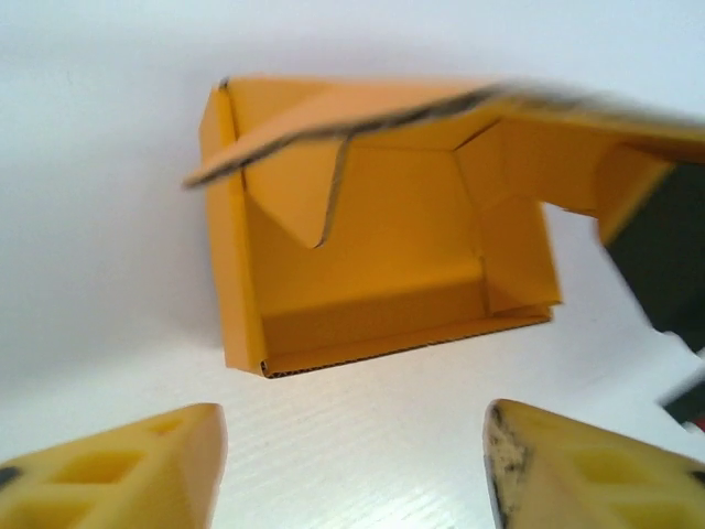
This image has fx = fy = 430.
[request] Give a pixel on the paper box, and its distance along the optical axis in centimetres. If it isn't there, say "N/A".
[reply] x=375, y=276, 22.0 centimetres
[request] What's the depth to point x=415, y=142? Tell me briefly.
[reply] About 23.6 centimetres from the camera.
